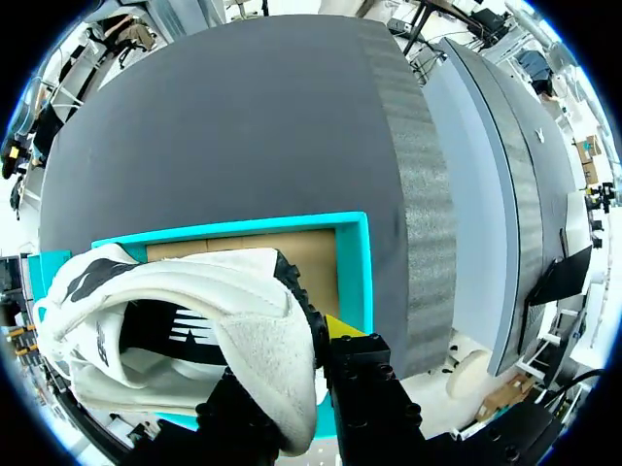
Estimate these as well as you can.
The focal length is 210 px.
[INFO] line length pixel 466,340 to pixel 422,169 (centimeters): 155
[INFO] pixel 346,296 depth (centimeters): 26
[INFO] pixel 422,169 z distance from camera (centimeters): 33
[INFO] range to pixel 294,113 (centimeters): 32
